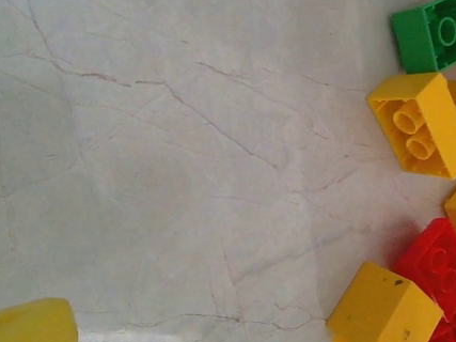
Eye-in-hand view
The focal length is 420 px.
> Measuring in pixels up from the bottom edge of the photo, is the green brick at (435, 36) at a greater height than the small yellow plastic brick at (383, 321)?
yes
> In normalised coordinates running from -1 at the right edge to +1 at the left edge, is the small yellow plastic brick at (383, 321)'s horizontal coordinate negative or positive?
negative
